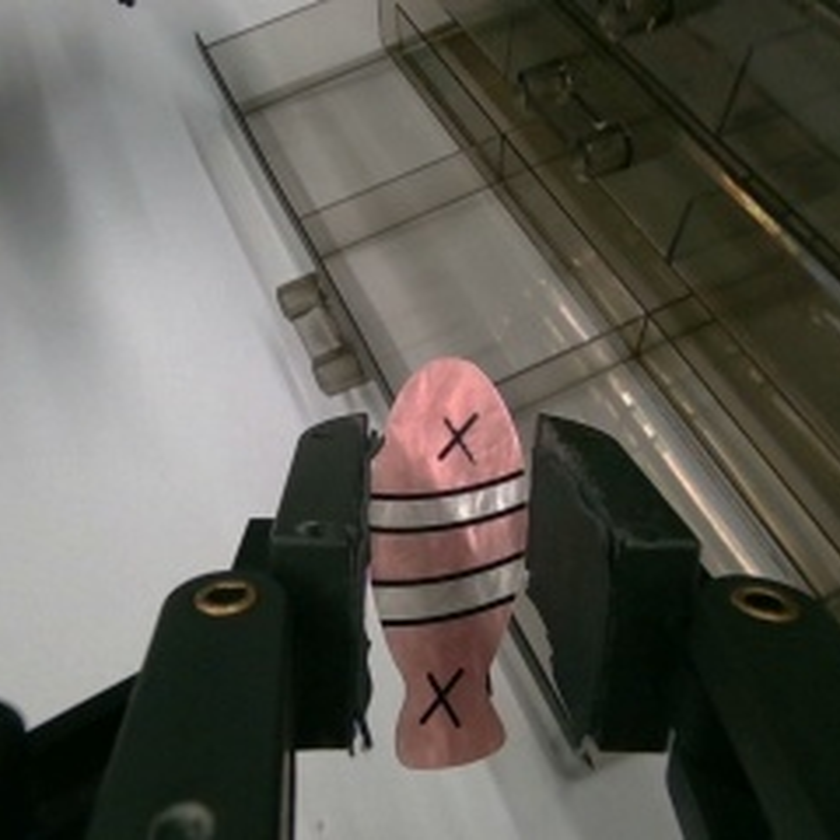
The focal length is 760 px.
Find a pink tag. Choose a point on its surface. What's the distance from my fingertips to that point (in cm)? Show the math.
Where the fingertips would meet: at (433, 463), depth ≈ 11.2 cm
Pink tag: at (449, 491), depth ≈ 9.2 cm
Ahead = object depth − fingertip depth = 9.2 − 11.2 = -2.0 cm
Right of the fingertips ≈ 0.0 cm
Down from the fingertips ≈ 0.2 cm
Total distance = √(ahead² + right² + down²) = √((-2.0)² + 0.0² + 0.2²) = 2.0 cm
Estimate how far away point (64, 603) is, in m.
0.18
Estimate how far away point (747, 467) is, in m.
0.17
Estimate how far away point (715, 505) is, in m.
0.17
